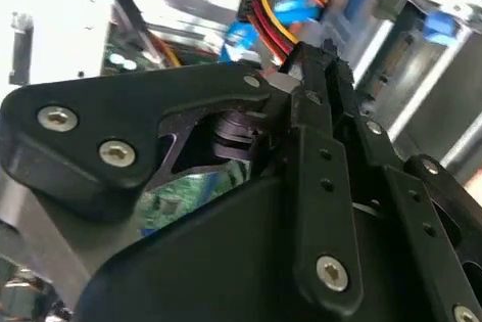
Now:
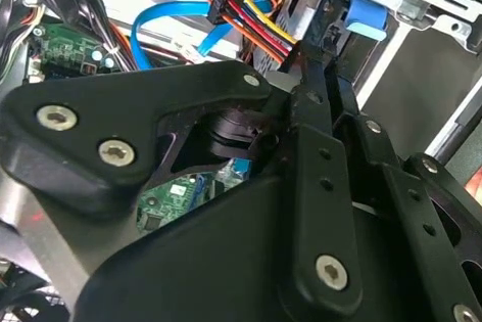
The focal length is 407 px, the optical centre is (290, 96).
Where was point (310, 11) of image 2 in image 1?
[387, 22]
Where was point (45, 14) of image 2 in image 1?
hidden
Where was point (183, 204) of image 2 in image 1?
[199, 187]
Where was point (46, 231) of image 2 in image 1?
on the gripper
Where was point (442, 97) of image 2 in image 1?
[473, 78]
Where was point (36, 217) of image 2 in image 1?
on the gripper
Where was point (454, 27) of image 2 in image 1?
out of view
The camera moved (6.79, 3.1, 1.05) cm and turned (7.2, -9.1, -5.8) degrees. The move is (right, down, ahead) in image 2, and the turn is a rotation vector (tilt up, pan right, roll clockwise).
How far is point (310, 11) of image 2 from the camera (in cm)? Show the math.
Match in image 1: (387, 22)
Lens distortion: small
Corrected for the turn = (387, 22) rotated by (-7.2, 9.1, 5.8) degrees = (462, 85)
Shift in x = 462 - 310 = 152 px
Pixels from centre = 462 - 290 = 172 px
Depth = (focal length × move right - pixels from centre × move ahead) / shift = (407 × 6.79 - 172 × 1.05) / 152 = (2763.53 - 180.6) / 152 = 2582.93 / 152 = 17.0 cm
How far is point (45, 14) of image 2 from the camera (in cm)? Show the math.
Match in image 1: hidden, so can't triangulate
Estimated depth ≈ 29.6 cm
